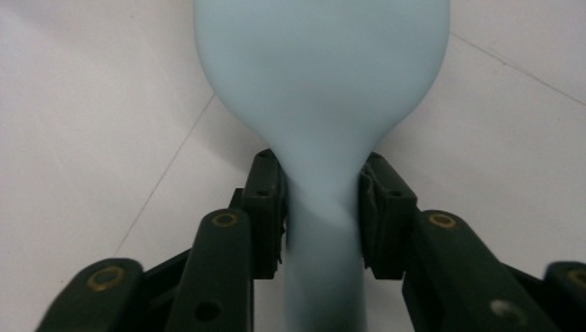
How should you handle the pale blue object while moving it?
Keep a steady grip on its narrow part and move it smoothly so that the wider end doesn't twist or bump into anything.
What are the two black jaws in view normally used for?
They are used for gripping and holding objects.
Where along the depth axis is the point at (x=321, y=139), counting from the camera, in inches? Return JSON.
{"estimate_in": 3}
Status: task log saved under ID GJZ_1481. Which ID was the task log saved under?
The task log was saved under ID GJZ_1481.
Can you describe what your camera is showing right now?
Two black gripper jaws are closed around the narrow part of a smooth, pale blue object that widens into a rounded shape, above a light surface with thin dark lines.
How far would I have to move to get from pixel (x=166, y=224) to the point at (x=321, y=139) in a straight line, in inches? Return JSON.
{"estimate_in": 3}
